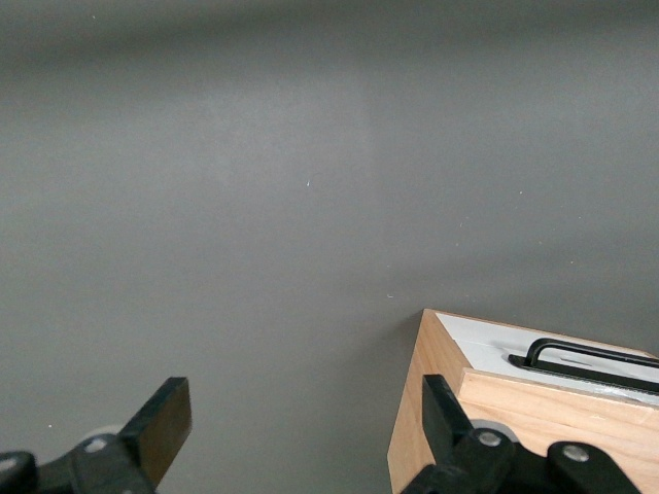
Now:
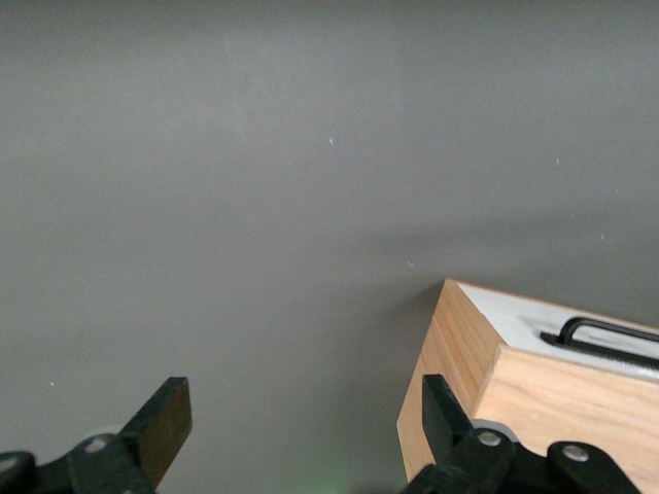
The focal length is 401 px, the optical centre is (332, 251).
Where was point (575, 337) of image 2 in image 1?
[541, 358]
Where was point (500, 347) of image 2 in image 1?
[464, 370]
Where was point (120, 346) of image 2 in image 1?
[116, 386]
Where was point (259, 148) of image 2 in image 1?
[243, 193]
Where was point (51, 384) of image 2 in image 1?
[50, 426]
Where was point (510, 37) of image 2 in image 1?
[465, 84]
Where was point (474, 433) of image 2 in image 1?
on the gripper
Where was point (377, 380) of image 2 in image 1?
[365, 411]
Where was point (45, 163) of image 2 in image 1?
[49, 215]
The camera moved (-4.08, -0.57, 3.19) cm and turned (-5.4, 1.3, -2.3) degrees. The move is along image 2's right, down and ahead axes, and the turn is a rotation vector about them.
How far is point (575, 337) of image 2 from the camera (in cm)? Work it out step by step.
Match in image 1: (541, 358)
Lens distortion: small
Corrected for the turn = (541, 358) rotated by (5.4, -1.3, 2.3) degrees = (522, 325)
Disparity in x = 522 − 575 = -53 px
Pixels from centre = 522 − 332 = 190 px
Depth = (focal length × move right − pixels from centre × move ahead) ÷ disparity = (401 × (-4.08) − 190 × 3.19) ÷ (-53) = (-1636.08 − 606.1) ÷ (-53) = -2242.18 ÷ (-53) = 42.3 cm
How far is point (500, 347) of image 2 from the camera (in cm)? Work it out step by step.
Match in image 1: (464, 370)
Lens distortion: small
Corrected for the turn = (464, 370) rotated by (5.4, -1.3, 2.3) degrees = (447, 334)
Disparity in x = 447 − 500 = -53 px
Pixels from centre = 447 − 332 = 115 px
Depth = (focal length × move right − pixels from centre × move ahead) ÷ disparity = (401 × (-4.08) − 115 × 3.19) ÷ (-53) = (-1636.08 − 366.85) ÷ (-53) = -2002.93 ÷ (-53) = 37.8 cm
